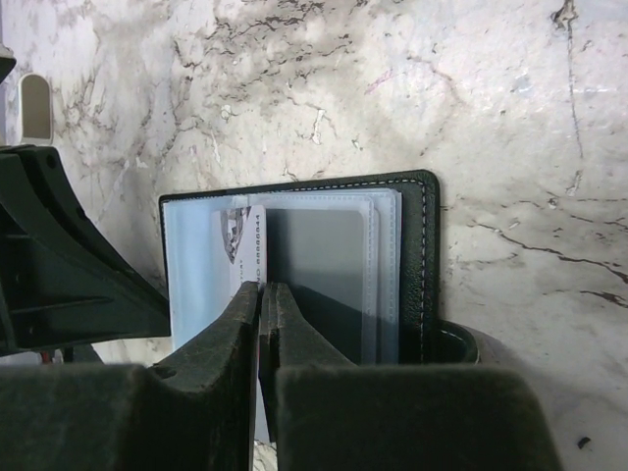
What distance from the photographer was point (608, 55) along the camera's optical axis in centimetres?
9.1

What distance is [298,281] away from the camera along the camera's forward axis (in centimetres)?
15.2

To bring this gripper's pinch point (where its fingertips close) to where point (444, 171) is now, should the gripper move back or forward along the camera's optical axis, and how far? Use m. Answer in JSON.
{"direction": "back", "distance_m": 0.031}

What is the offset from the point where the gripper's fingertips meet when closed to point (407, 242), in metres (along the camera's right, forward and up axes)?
(0.044, -0.025, 0.017)

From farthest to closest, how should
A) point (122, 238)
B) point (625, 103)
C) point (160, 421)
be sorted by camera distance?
point (122, 238) → point (625, 103) → point (160, 421)

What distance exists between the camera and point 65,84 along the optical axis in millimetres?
361

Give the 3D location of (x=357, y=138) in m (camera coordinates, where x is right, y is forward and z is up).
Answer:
(0.014, 0.137, 0.031)

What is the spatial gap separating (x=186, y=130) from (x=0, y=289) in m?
0.120

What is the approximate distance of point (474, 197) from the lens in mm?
112

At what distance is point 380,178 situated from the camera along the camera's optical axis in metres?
0.130

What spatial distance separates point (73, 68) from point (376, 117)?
32.3cm

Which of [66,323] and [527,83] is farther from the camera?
[66,323]

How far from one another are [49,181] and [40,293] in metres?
0.060

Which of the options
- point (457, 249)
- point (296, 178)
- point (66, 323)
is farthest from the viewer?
point (66, 323)

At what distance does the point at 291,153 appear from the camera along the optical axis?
16.0 centimetres

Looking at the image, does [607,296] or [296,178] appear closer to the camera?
[607,296]

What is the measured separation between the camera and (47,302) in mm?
209

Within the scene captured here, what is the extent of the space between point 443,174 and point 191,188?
0.137 meters

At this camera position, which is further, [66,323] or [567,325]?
[66,323]

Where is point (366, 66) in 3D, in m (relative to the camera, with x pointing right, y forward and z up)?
(0.016, 0.133, 0.052)

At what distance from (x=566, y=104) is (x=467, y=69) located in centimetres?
2.6

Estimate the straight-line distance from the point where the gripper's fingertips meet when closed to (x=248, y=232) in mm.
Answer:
27

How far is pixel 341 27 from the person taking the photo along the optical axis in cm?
13.9

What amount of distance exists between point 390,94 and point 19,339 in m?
0.212

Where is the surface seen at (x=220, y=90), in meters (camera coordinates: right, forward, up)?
(-0.043, 0.190, 0.065)

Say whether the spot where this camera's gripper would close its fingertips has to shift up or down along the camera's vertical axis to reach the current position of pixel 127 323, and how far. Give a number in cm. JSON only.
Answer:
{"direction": "down", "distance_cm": 2.8}

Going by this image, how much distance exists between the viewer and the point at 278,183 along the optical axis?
0.537 feet
